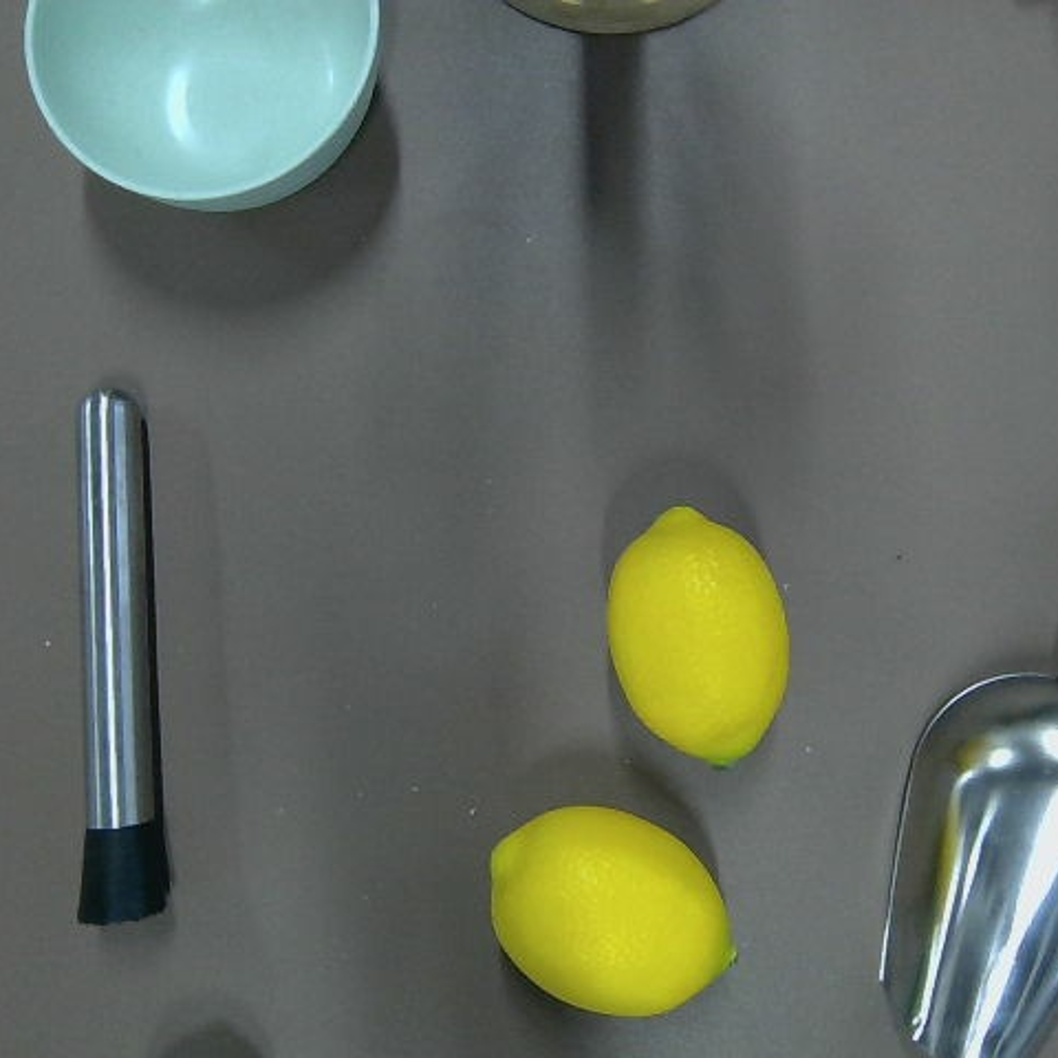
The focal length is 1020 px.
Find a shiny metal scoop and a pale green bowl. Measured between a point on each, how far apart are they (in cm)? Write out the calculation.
Shiny metal scoop: at (1030, 847), depth ~ 36.7 cm
Pale green bowl: at (203, 89), depth ~ 42.8 cm
Difference across the image ~ 43.7 cm
Depth difference = 42.8 - 36.7 = 6.1 cm
Straight-line distance = sqrt(difference across the image**2 + depth difference**2) = sqrt(43.7**2 + 6.1**2) = 44.1 cm
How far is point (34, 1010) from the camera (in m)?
0.41
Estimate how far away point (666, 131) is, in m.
0.42
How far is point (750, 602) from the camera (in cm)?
35.0
